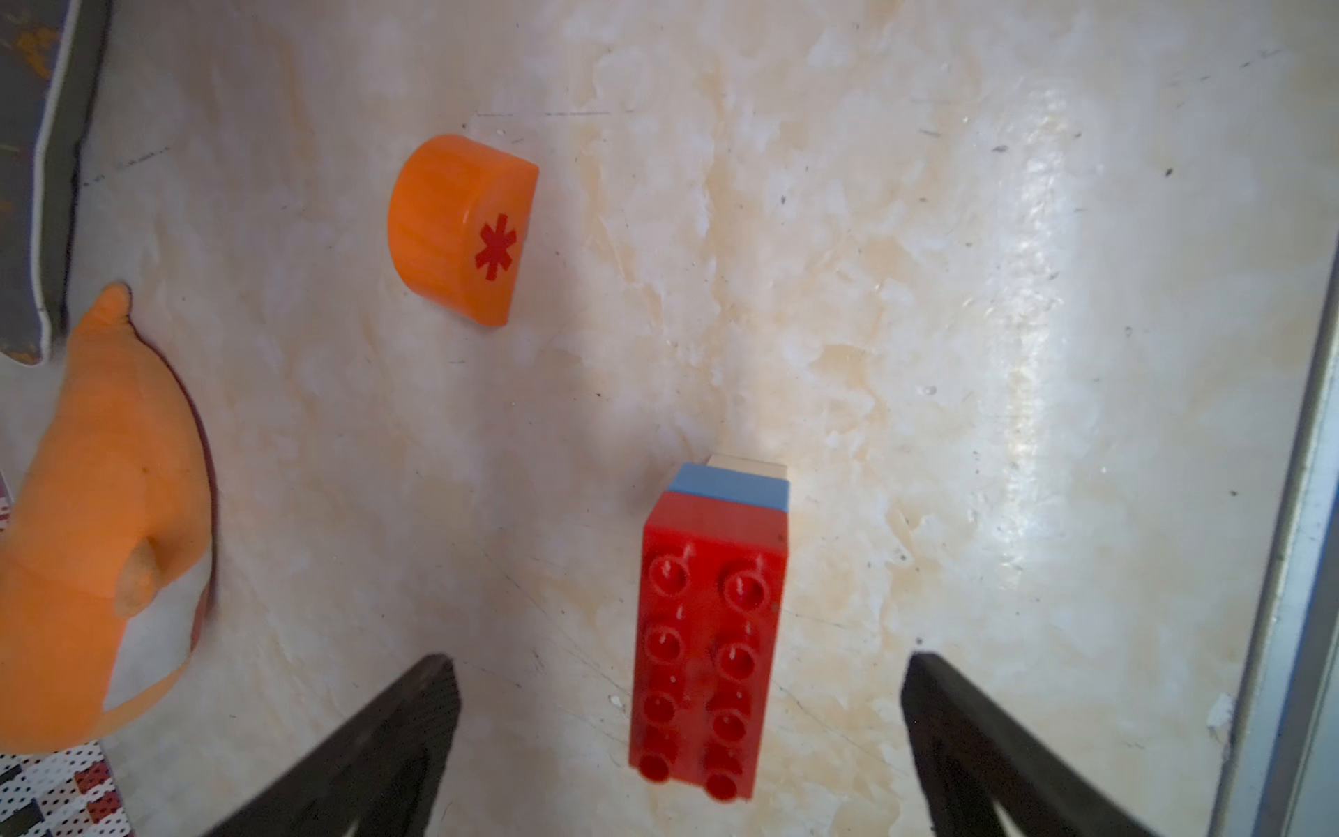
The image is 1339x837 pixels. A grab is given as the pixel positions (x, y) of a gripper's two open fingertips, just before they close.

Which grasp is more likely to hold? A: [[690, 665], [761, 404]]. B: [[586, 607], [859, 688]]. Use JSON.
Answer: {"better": "B", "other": "finger_hits_object"}

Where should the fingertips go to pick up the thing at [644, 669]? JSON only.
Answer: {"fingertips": [[628, 574], [820, 624]]}

